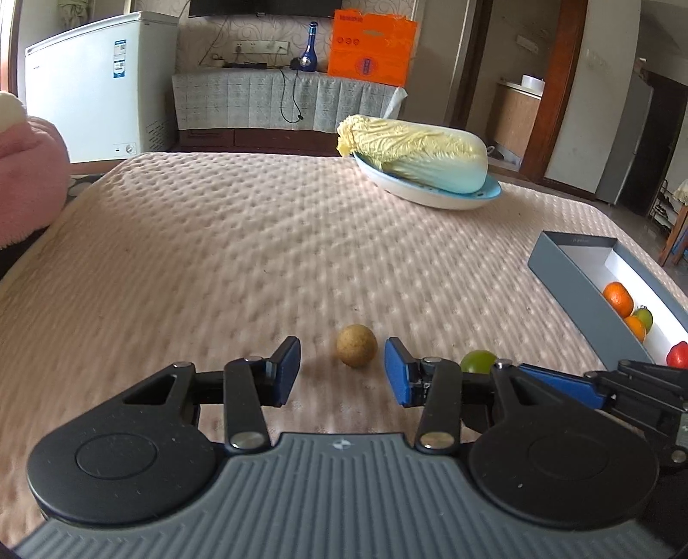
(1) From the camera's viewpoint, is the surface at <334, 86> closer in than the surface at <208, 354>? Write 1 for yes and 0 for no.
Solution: 0
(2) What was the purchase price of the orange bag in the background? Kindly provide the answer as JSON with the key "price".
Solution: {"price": "cannot be determined from the photo"}
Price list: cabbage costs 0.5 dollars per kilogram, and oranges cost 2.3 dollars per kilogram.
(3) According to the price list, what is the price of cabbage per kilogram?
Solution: 0.5 dollars.
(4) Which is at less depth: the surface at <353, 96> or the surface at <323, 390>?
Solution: The surface at <323, 390>.
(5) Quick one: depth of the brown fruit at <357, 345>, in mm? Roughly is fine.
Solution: 169 millimetres.
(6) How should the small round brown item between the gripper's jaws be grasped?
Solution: Gently, with light, even pressure.
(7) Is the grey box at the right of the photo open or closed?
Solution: Open.
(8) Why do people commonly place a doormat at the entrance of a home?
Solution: A doormat allows people to wipe dirt and moisture from their shoes before entering.
